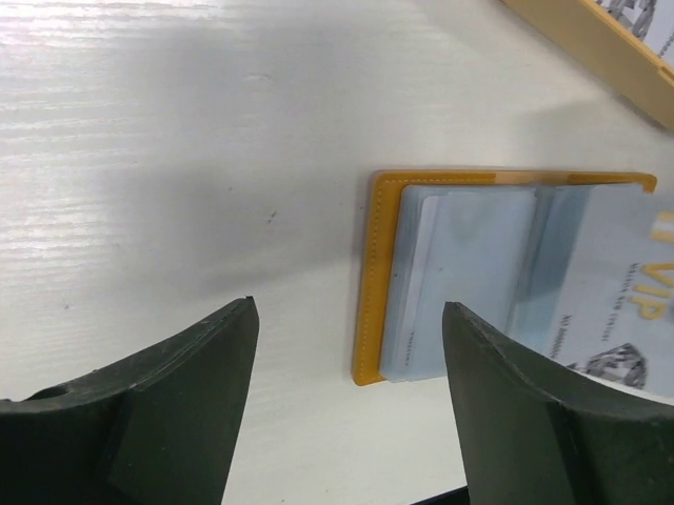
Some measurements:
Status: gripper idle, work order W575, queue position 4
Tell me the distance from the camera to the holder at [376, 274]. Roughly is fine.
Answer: 196mm
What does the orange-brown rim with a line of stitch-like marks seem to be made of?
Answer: It looks like leather or a leather-like material.
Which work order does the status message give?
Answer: The work order is W575.
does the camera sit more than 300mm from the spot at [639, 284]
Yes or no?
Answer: no
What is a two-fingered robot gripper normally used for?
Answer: It is used for grasping and moving objects.
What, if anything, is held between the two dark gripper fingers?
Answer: Nothing
